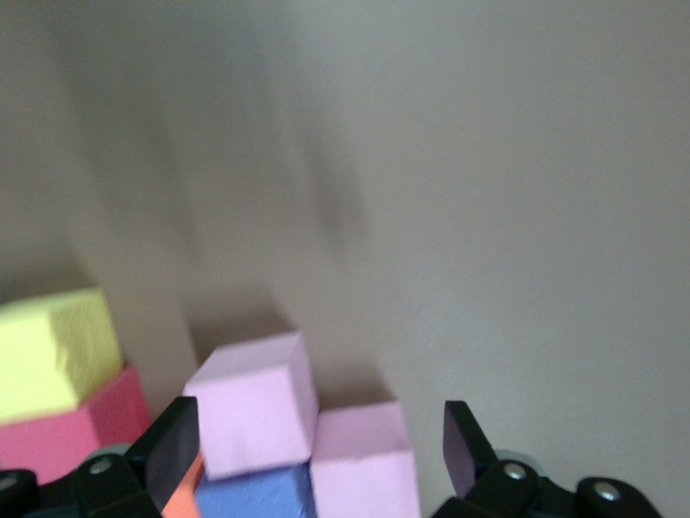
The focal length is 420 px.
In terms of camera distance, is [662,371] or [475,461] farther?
[662,371]

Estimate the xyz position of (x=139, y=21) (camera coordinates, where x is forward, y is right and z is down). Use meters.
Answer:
(0.257, -0.130, -0.151)

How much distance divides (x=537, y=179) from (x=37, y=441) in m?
0.346

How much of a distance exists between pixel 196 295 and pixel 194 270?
0.017 meters

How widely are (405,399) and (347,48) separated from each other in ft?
0.788

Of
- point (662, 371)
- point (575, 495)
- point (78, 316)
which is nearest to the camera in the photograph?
point (575, 495)

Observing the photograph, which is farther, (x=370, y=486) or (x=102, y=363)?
(x=102, y=363)

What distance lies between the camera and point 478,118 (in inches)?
10.55

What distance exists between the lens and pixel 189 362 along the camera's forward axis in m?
0.295

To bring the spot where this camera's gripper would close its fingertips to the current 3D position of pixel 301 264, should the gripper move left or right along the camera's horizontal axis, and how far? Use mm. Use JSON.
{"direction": "left", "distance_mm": 21}

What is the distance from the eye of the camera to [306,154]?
27.2 cm

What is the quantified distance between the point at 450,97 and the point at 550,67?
0.217 ft

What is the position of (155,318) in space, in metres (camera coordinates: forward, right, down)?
(0.290, -0.134, 0.038)

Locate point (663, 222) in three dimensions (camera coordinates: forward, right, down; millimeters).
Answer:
(280, 213, -28)

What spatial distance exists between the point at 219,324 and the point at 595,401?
276 millimetres

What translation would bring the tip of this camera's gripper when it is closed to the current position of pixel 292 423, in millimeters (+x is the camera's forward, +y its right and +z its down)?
(73, -21, 29)

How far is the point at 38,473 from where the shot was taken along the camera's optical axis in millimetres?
244

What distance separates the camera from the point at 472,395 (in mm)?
300

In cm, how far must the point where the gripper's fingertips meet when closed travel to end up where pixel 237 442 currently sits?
9.9

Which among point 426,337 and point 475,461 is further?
point 426,337

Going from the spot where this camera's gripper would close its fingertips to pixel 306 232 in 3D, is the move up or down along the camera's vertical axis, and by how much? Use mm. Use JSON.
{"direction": "up", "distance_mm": 83}

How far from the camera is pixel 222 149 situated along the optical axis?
271 mm

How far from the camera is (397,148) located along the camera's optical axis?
0.890ft

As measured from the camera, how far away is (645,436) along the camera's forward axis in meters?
0.306

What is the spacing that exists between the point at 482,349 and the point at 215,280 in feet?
0.630

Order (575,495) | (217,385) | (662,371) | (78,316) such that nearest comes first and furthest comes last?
(575,495) → (217,385) → (78,316) → (662,371)

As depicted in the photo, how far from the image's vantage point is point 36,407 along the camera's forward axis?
0.778 feet
